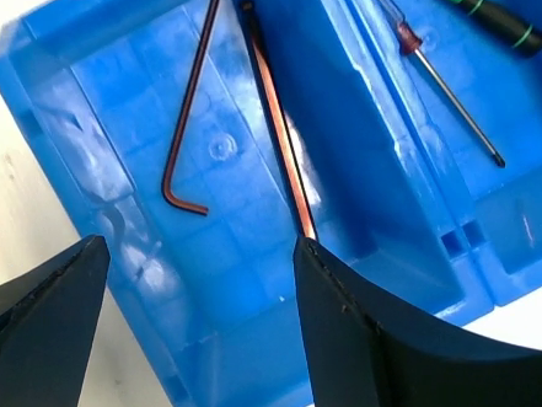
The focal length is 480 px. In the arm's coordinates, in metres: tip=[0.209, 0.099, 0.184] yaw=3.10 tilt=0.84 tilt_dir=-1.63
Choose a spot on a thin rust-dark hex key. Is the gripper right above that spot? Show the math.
Thin rust-dark hex key: pixel (199, 209)
Spot straight below the gripper: (207, 208)
Error right in the image: about -0.006 m
Error up in the image: about -0.001 m
Image right, in the arm's axes = (cos(yaw), sin(yaw)) = (cos(3.10), sin(3.10)) = (-0.999, 0.042)
Image up, in the arm's axes = (-sin(yaw), cos(yaw)) = (-0.042, -0.999)
Move = error right * image right + error up * image up = -0.006 * (-0.999, 0.042) + (-0.001) * (-0.042, -0.999) = (0.006, 0.001) m
New position = tip + move = (0.209, 0.099) + (0.006, 0.001) = (0.215, 0.100) m
Length of the move = sqrt(0.006^2 + 0.001^2) = 0.006 m
Lined up (within 0.02 m)? 0.006 < 0.02, so yes
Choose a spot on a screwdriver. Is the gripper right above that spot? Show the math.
Screwdriver: pixel (521, 35)
Spot straight below the gripper: (207, 208)
Error right in the image: about 0.193 m
Error up in the image: about 0.109 m
Image right, in the arm's axes = (cos(yaw), sin(yaw)) = (cos(3.10), sin(3.10)) = (-0.999, 0.042)
Image up, in the arm's axes = (-sin(yaw), cos(yaw)) = (-0.042, -0.999)
Move = error right * image right + error up * image up = 0.193 * (-0.999, 0.042) + 0.109 * (-0.042, -0.999) = (-0.197, -0.101) m
New position = tip + move = (0.209, 0.099) + (-0.197, -0.101) = (0.012, -0.002) m
Length of the move = sqrt((-0.197)^2 + (-0.101)^2) = 0.221 m
Lined up (within 0.02 m)? 0.221 >= 0.02, so no
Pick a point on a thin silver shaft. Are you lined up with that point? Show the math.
Thin silver shaft: pixel (420, 55)
Spot straight below the gripper: (207, 208)
Error right in the image: about 0.135 m
Error up in the image: about 0.098 m
Image right, in the arm's axes = (cos(yaw), sin(yaw)) = (cos(3.10), sin(3.10)) = (-0.999, 0.042)
Image up, in the arm's axes = (-sin(yaw), cos(yaw)) = (-0.042, -0.999)
Move = error right * image right + error up * image up = 0.135 * (-0.999, 0.042) + 0.098 * (-0.042, -0.999) = (-0.139, -0.092) m
New position = tip + move = (0.209, 0.099) + (-0.139, -0.092) = (0.070, 0.007) m
Length of the move = sqrt((-0.139)^2 + (-0.092)^2) = 0.167 m
Lined up (within 0.02 m)? 0.167 >= 0.02, so no
